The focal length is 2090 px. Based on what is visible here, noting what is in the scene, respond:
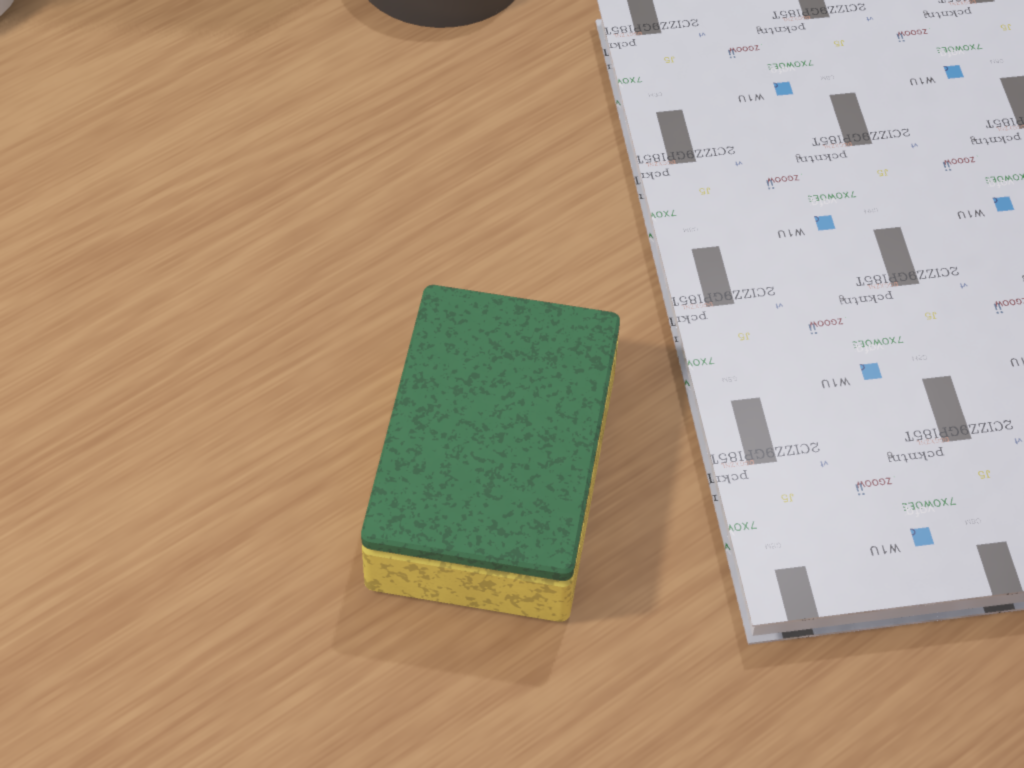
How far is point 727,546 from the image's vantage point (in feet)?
1.964

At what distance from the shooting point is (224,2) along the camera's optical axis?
725 millimetres

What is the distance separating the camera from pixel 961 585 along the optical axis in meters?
0.581

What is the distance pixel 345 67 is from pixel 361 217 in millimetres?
67

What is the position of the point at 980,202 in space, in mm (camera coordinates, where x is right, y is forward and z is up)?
(148, 663, 58)

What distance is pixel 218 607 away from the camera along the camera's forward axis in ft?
1.921

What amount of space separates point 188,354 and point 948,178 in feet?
0.810

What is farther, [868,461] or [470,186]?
[470,186]

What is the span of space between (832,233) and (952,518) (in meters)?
0.107

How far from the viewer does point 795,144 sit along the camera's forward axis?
676mm

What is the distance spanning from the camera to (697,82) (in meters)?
0.691

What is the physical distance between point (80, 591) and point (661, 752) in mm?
168

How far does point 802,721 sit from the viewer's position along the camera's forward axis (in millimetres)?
568

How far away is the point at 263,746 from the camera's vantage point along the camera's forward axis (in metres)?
0.561

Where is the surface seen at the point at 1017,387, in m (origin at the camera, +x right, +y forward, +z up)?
(0.150, 0.621, -0.001)

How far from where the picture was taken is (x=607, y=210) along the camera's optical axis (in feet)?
2.208

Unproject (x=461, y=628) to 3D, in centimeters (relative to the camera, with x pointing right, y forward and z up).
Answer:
(-1.4, 58.3, -6.8)

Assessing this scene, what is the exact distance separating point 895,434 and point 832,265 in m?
0.064

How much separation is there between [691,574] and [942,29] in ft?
0.748
